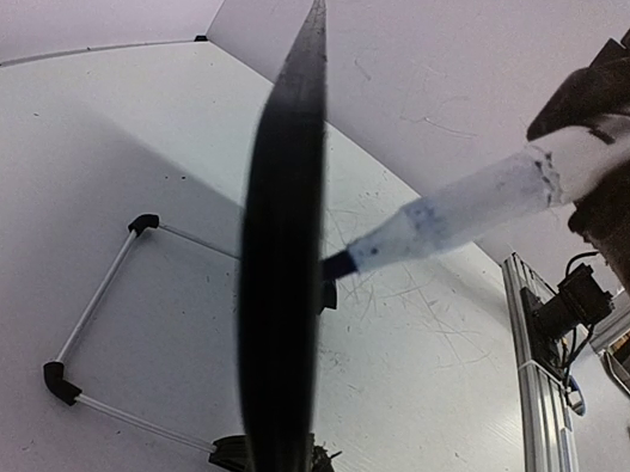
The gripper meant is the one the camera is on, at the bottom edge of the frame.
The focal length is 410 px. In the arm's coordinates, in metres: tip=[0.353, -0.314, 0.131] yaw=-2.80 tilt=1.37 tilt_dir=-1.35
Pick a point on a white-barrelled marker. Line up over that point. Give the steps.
White-barrelled marker: at (457, 208)
Spot straight below the gripper: (292, 460)
Error right in the image ≈ -0.018 m (measured parallel to the ground, though from here the point appears right of the landing spot)
Error up in the image ≈ -0.001 m
Image right, in the arm's axes = (cos(yaw), sin(yaw)) = (cos(-2.80), sin(-2.80)) = (-0.942, -0.335)
Image up, in the arm's axes = (-sin(yaw), cos(yaw)) = (0.335, -0.942)
Move = error right × image right + error up × image up = -0.018 × (-0.942, -0.335) + (-0.001) × (0.335, -0.942) = (0.017, 0.007) m
New position = tip + move = (0.353, -0.314) + (0.017, 0.007) = (0.370, -0.307) m
Length of the move = √(0.017² + 0.007²) = 0.018 m
Lined up before moving (within 0.02 m)? 0.018 < 0.02, so yes
